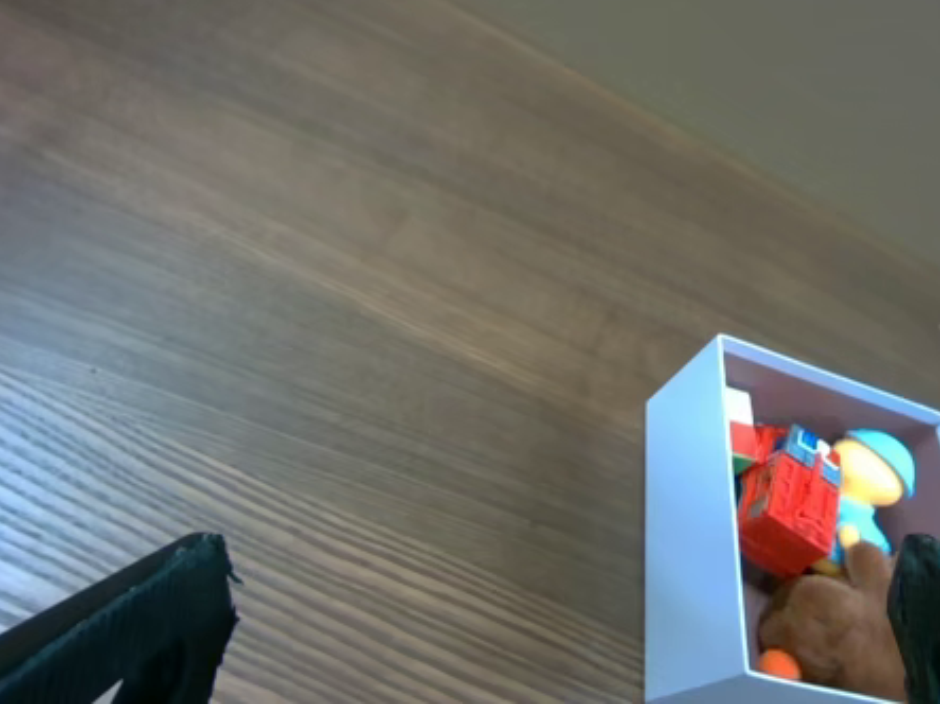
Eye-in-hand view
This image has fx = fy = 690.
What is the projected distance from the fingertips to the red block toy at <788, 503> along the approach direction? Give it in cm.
23.6cm ahead.
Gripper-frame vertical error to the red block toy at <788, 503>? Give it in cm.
Shift 19.2cm down.
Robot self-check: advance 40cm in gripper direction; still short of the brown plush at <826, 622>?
nope
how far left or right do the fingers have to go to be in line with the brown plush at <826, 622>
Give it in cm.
14.0cm to the right.
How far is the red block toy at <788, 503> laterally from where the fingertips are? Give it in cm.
12.6cm to the right, more or less.
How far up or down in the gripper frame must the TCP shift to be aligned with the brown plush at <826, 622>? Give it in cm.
Shift 23.3cm down to line up.
